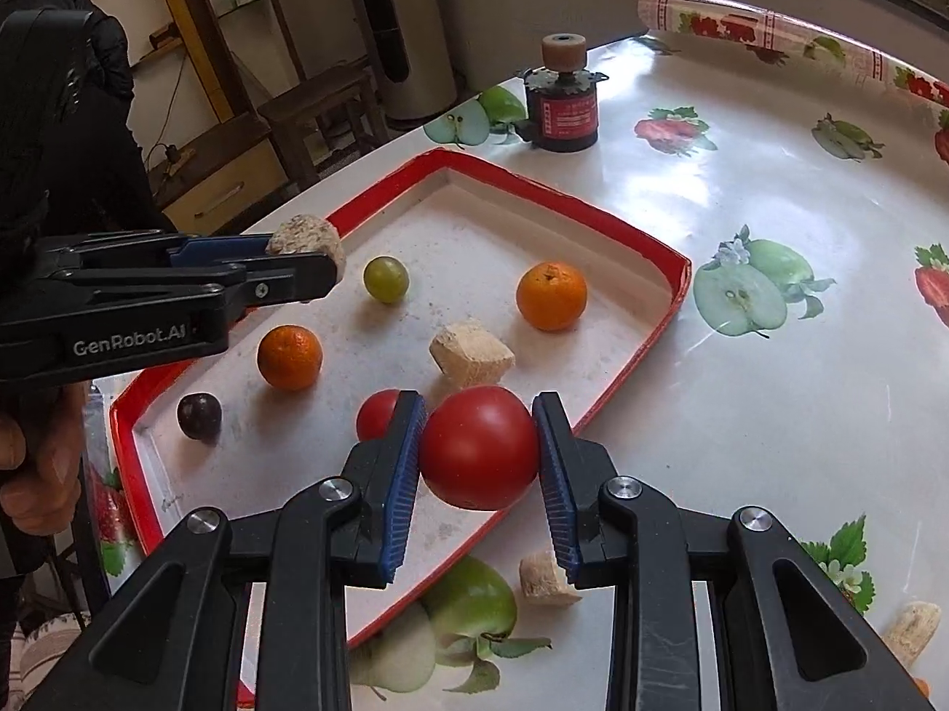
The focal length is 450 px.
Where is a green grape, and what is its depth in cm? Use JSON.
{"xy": [385, 278], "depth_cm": 24.7}
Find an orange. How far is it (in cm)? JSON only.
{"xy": [550, 296], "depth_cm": 21.2}
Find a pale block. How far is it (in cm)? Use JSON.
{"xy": [470, 352], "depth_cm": 19.6}
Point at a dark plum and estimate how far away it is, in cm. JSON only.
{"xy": [199, 415], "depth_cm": 20.3}
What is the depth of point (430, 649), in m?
0.137
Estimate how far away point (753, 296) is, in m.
0.221
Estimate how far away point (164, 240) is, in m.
0.161
